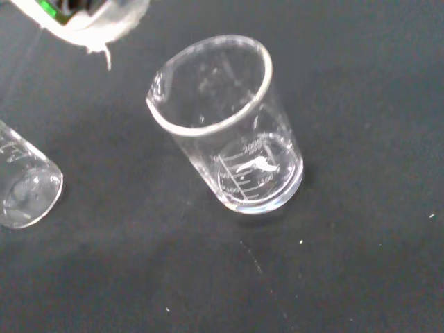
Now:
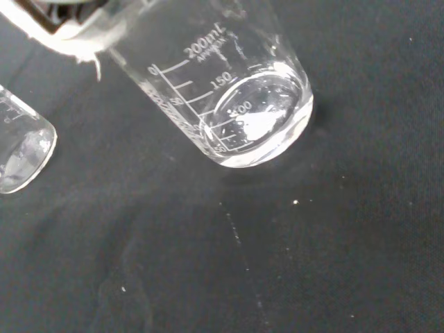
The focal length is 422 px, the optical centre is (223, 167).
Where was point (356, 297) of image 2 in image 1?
[351, 307]
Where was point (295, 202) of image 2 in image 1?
[301, 241]
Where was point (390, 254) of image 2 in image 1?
[371, 278]
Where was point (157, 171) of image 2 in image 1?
[178, 212]
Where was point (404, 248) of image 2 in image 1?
[378, 274]
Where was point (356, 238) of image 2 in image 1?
[347, 267]
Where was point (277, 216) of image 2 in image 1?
[288, 252]
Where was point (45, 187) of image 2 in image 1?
[61, 223]
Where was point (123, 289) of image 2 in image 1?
[168, 310]
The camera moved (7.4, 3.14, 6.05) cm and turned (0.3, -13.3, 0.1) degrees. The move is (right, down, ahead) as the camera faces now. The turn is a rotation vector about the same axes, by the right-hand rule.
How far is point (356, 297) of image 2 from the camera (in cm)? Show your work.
Match in image 1: (351, 307)
Lens distortion: small
Corrected for the turn = (351, 307) rotated by (-0.3, 13.3, -0.1) degrees = (469, 324)
Shift in x = 469 - 356 = 113 px
Pixels from centre = 469 - 223 = 246 px
Depth = (focal length * move right - pixels from centre * move ahead) / shift = (422 * 7.4 - 246 * 6.05) / 113 = (3122.8 - 1488.3) / 113 = 1634.5 / 113 = 14.5 cm
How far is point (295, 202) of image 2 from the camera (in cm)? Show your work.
Match in image 1: (301, 241)
Lens distortion: small
Corrected for the turn = (301, 241) rotated by (-0.3, 13.3, -0.1) degrees = (409, 249)
Shift in x = 409 - 295 = 114 px
Pixels from centre = 409 - 223 = 186 px
Depth = (focal length * move right - pixels from centre * move ahead) / shift = (422 * 7.4 - 186 * 6.05) / 114 = (3122.8 - 1125.3) / 114 = 1997.5 / 114 = 17.5 cm
